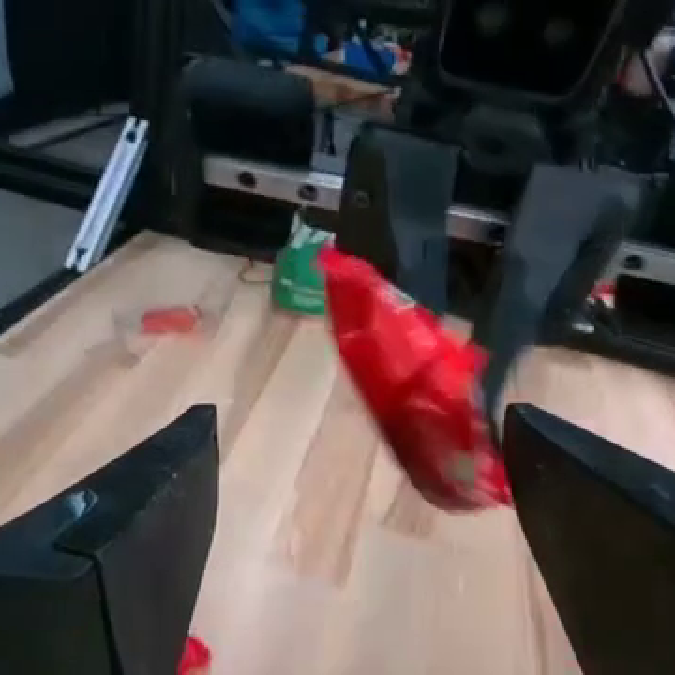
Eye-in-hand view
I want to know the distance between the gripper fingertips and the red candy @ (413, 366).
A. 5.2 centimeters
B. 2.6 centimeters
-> B.
